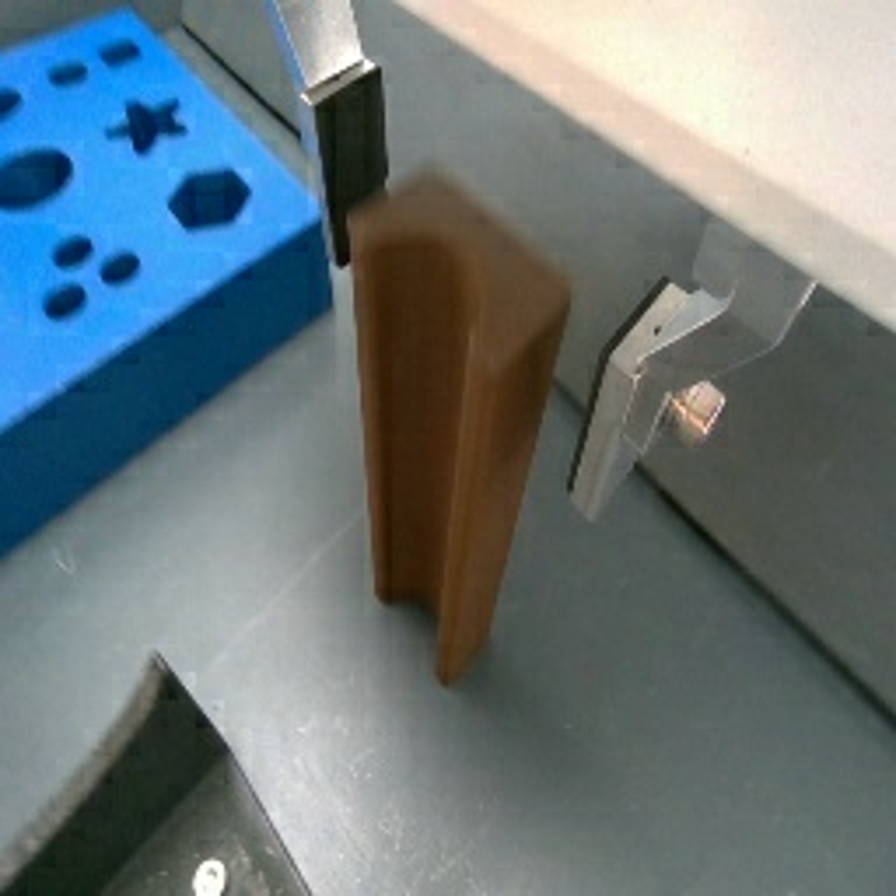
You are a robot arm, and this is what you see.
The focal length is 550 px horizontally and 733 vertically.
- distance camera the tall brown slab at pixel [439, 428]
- around 16.9 cm
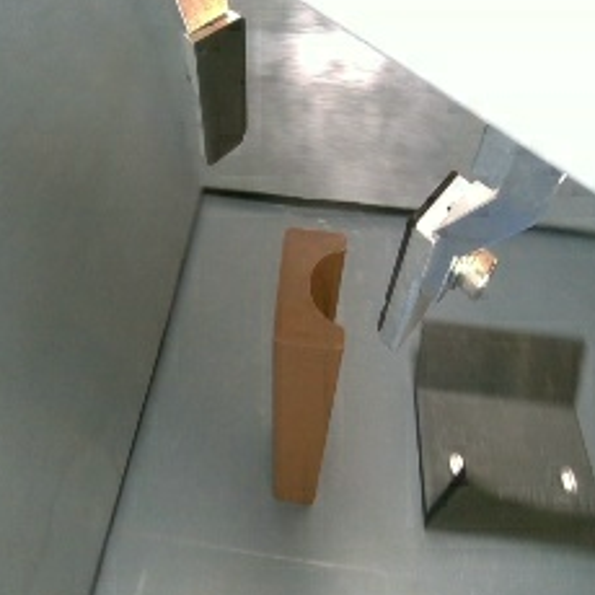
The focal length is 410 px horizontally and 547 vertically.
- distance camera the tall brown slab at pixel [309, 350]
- around 16.2 cm
